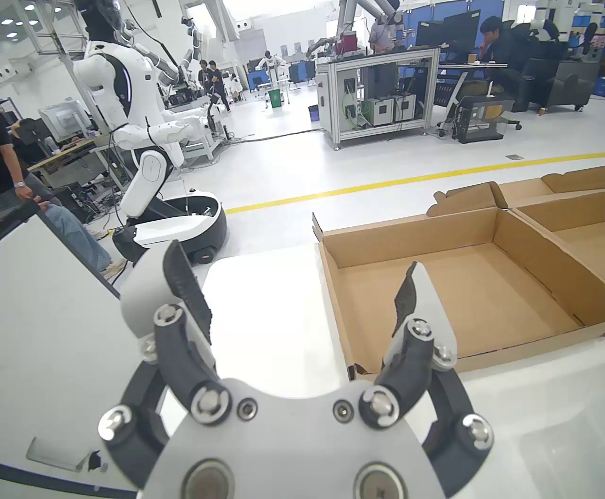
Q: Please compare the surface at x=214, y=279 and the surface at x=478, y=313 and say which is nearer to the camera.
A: surface at x=478, y=313
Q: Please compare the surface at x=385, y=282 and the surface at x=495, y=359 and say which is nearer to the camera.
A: surface at x=495, y=359
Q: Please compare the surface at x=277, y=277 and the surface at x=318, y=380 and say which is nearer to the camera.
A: surface at x=318, y=380
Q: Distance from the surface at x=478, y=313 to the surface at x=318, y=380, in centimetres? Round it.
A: 24
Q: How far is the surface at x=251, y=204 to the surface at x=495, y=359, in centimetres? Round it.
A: 212
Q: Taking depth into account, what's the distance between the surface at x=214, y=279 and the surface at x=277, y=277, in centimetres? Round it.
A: 13
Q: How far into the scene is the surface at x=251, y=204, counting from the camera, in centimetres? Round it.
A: 217
